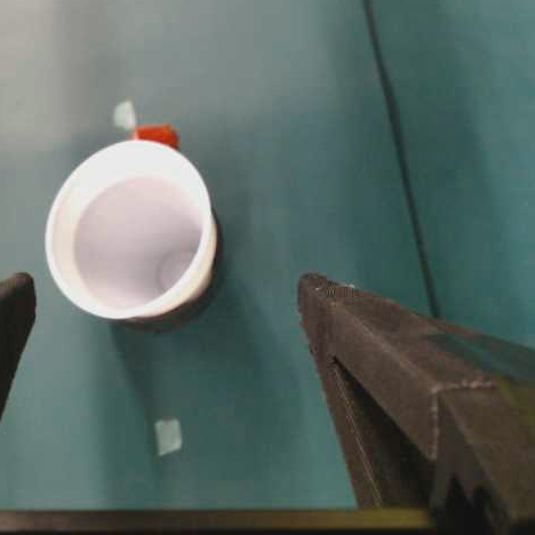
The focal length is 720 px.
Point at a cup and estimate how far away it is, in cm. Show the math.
Location: (130, 225)
Endpoints: (130, 141), (130, 320)
Apparent span = 320 - 141 = 179 px
Physical span ≈ 8.1 cm
Distance = focal length · physical span / apparent span = 720 · 8.1 / 179 = 32.6 cm
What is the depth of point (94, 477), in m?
0.38
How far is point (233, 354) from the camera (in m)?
0.39
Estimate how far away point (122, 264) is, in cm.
36.2
